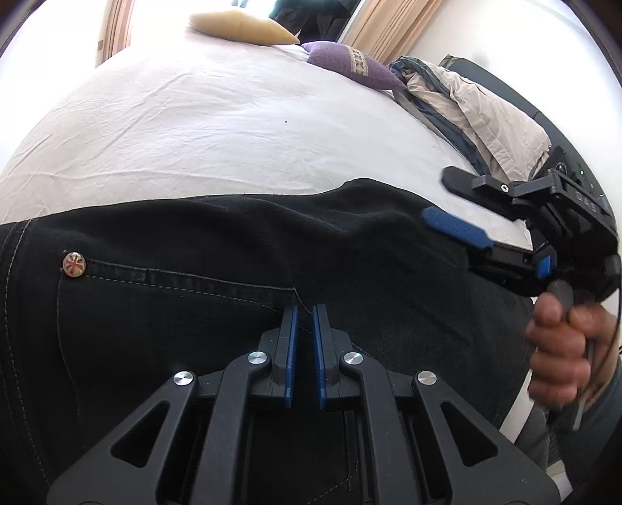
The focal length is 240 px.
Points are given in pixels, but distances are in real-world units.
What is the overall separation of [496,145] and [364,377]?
1.084m

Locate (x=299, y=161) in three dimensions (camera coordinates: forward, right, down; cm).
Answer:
(21.5, -0.5, -8.5)

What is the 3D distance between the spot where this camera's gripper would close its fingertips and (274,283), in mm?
24

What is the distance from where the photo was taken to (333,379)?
0.070m

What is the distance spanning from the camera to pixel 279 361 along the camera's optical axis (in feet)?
0.250

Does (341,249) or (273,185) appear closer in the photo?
(341,249)

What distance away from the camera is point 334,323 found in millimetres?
133

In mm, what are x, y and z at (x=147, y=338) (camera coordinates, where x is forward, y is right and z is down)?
(92, -76, 42)

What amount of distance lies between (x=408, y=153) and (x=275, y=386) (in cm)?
45.5

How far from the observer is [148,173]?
0.137m

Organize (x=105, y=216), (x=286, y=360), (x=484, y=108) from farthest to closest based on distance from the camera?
(x=484, y=108), (x=105, y=216), (x=286, y=360)

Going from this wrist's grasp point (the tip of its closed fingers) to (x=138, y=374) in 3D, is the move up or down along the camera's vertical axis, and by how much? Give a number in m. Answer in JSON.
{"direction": "down", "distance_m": 0.025}

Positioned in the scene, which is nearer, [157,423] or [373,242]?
[157,423]

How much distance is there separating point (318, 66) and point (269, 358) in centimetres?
92.5

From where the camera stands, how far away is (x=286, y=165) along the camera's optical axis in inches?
7.96

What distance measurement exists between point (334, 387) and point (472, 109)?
1.098 metres

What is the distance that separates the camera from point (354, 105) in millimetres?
451

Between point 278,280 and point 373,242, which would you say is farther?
point 373,242

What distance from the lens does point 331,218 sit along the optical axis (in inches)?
6.40

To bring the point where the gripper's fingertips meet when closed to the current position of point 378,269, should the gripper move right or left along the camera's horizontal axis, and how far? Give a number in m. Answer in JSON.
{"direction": "right", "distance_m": 0.049}

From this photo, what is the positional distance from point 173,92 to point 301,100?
0.664 ft

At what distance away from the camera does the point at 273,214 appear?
0.139 m

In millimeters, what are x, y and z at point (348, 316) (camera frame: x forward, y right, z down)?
(137, 26, 39)

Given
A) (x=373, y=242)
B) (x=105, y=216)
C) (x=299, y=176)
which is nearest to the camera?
(x=105, y=216)

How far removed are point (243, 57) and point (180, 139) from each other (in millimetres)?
454

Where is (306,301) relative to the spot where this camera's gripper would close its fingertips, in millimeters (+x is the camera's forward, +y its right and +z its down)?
(6, 1, -6)

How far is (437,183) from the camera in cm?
37.9
